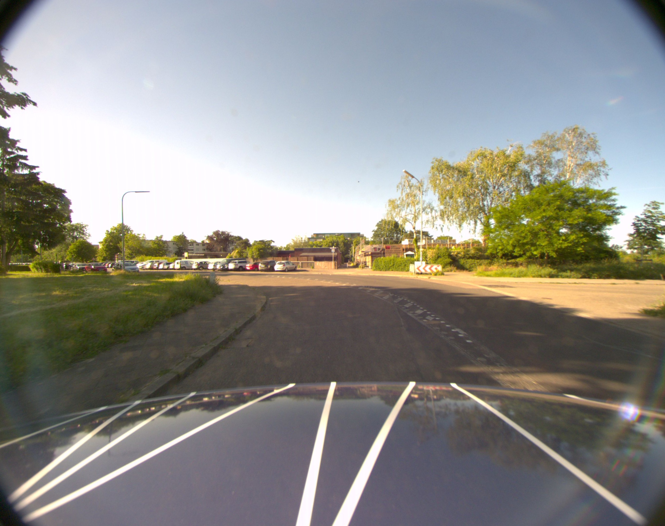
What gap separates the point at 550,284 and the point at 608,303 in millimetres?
6044

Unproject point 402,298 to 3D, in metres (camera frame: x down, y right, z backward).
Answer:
(1.32, 2.75, -9.37)

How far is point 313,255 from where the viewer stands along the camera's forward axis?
38.2 metres

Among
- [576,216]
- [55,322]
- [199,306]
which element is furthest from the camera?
[576,216]

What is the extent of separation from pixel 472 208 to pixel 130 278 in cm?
2865

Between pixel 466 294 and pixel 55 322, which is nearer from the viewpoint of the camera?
pixel 55 322

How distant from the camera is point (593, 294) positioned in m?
9.97

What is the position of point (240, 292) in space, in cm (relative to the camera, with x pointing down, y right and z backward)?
(139, -477, -1189)

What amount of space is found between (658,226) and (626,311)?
57.7ft

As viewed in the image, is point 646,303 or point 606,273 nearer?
point 646,303

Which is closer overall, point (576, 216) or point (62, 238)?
point (576, 216)

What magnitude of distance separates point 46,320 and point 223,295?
5.58 meters

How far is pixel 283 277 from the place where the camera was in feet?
72.2

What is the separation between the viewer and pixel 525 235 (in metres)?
15.3

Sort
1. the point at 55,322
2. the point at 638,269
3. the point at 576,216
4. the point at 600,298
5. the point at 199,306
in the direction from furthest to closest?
the point at 638,269 > the point at 576,216 > the point at 600,298 > the point at 199,306 > the point at 55,322

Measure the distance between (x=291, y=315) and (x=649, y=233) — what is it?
2485cm

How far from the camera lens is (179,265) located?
40906 millimetres

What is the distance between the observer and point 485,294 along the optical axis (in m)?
10.3

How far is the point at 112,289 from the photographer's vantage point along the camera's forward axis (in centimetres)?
1131

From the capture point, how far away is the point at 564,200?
629 inches

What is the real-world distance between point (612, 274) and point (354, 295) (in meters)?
17.3

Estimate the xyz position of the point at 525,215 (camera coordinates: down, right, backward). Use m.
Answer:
(-3.38, 13.04, -15.90)

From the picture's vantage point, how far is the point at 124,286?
12493 millimetres
